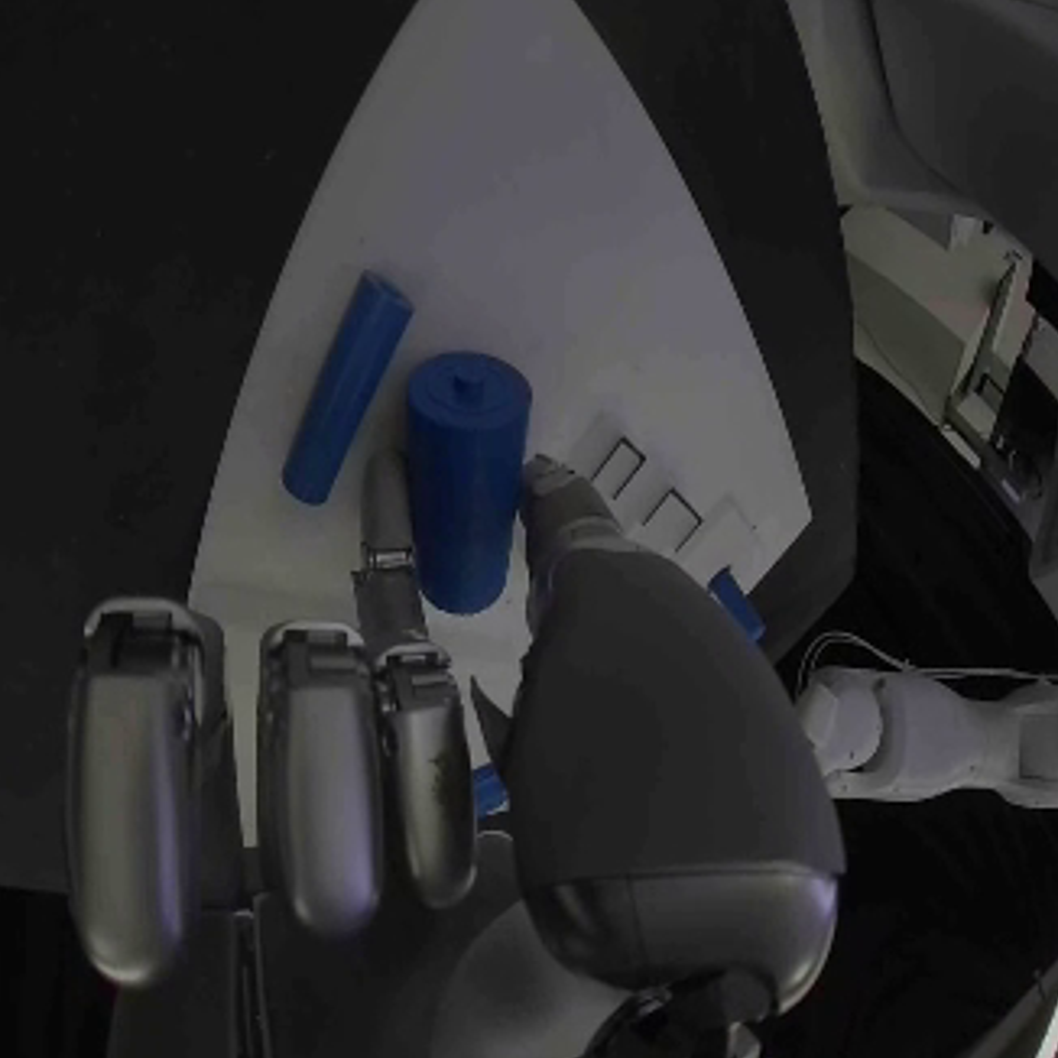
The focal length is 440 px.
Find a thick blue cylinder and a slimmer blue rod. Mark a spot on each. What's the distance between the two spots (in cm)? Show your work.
Thick blue cylinder: pixel (462, 475), depth: about 10.9 cm
Slimmer blue rod: pixel (342, 391), depth: about 10.1 cm
Offset across the image: about 3.4 cm
Depth offset = 10.9 - 10.1 = 0.8 cm
Total distance = sqrt(offset across the image^2 + depth offset^2) = sqrt(3.4^2 + 0.8^2) = 3.5 cm
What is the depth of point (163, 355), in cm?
8.7
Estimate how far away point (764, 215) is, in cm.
12.7
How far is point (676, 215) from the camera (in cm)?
11.6
